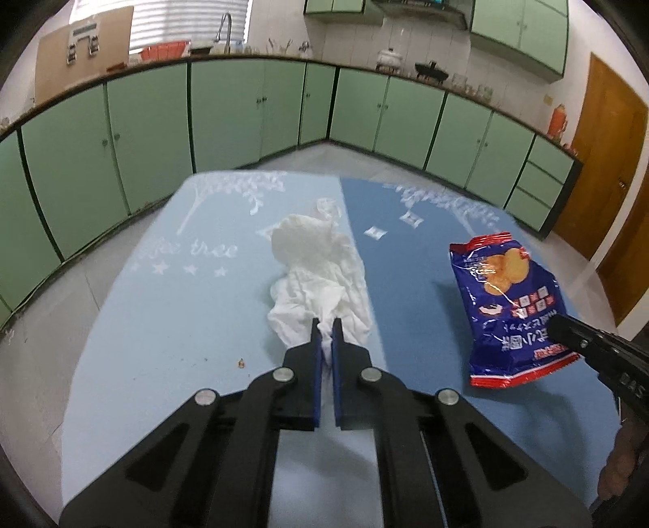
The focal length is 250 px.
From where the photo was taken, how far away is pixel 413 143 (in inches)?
68.61

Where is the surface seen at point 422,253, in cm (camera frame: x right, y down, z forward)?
(9.8, -1.4, 24.4)

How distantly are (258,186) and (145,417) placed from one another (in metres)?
0.28

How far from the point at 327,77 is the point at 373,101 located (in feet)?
1.45

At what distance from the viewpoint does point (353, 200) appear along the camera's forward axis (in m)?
0.30

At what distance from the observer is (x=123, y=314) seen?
14.4 cm

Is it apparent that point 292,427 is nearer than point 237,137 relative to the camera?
Yes

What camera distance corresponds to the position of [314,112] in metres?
1.78

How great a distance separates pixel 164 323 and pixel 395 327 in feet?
0.56

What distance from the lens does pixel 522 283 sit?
6.16 inches

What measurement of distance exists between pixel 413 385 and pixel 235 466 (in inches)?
5.23

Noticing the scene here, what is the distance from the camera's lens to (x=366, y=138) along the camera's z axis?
194.8 centimetres

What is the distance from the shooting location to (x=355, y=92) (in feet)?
5.66

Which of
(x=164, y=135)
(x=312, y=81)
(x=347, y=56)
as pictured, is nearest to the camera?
(x=164, y=135)

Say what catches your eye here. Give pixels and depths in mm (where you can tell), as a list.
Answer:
- snack bag (510, 304): 154 mm
- wooden door (609, 162)
- blue tablecloth (182, 309): 160 mm
- crumpled white tissue (321, 276): 148 mm

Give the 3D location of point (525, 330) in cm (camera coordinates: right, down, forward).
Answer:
(14.8, 4.8, 13.7)

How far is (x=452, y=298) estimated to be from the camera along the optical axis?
0.669 feet

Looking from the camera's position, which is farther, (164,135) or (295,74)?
(295,74)
